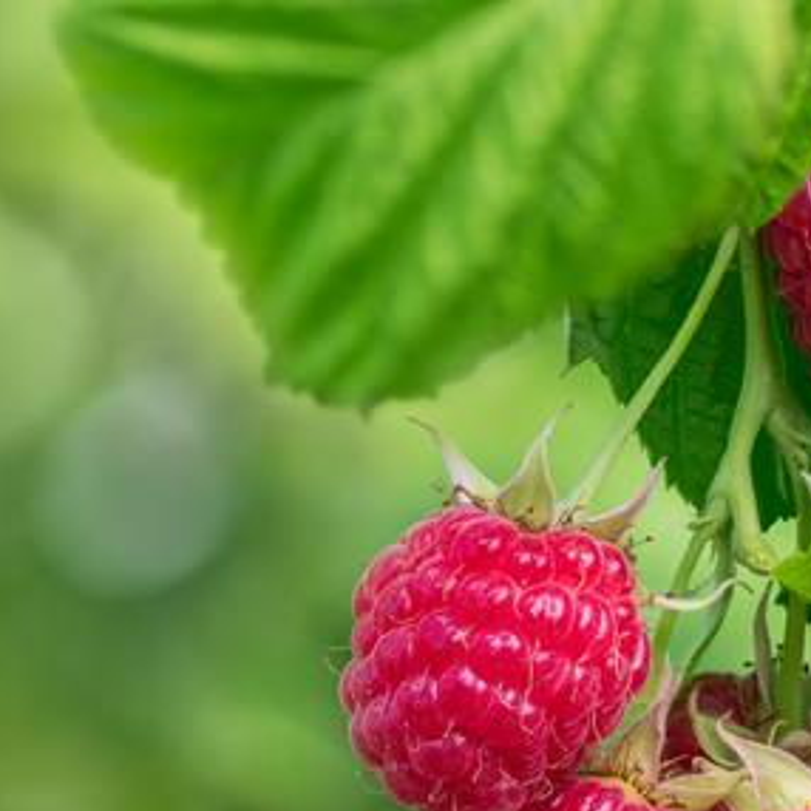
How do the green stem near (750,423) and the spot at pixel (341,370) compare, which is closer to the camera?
The spot at pixel (341,370)
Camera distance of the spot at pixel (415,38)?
21.9 cm
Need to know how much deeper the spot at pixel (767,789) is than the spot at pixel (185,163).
4.6 cm
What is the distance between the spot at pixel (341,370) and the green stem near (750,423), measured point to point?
5.6 cm
